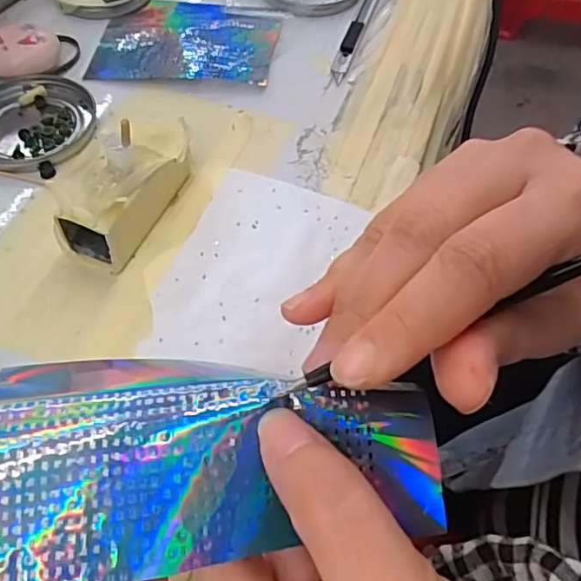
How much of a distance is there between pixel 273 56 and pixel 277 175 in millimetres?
119

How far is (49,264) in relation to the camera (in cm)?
28.1

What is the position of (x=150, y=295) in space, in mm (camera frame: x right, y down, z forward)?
(-67, 2, 271)

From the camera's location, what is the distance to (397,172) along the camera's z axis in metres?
0.326

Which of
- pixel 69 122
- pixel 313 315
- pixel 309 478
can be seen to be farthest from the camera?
pixel 69 122

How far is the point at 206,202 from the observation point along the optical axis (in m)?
0.308

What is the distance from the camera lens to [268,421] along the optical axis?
6.16 inches

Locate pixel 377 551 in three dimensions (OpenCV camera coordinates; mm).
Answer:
(19, 56, 128)

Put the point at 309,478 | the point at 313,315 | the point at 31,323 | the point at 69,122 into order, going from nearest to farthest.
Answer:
1. the point at 309,478
2. the point at 313,315
3. the point at 31,323
4. the point at 69,122

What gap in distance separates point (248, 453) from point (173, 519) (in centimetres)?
2.5

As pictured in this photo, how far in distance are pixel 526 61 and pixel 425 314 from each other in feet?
5.906

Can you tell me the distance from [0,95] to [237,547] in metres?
0.318

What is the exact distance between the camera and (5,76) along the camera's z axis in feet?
1.147

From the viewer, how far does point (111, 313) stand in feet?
0.875

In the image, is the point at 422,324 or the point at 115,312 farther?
the point at 115,312

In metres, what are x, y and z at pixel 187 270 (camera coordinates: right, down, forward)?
(-0.051, -0.010, 0.281)

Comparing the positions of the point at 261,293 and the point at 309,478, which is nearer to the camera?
the point at 309,478

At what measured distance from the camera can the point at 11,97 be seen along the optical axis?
1.132ft

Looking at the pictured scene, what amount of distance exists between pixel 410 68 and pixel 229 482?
1.020 ft

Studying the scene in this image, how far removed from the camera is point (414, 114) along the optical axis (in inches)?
13.84

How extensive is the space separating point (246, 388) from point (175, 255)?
0.139 m

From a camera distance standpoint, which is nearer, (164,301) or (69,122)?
(164,301)

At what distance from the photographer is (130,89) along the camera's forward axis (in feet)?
1.168
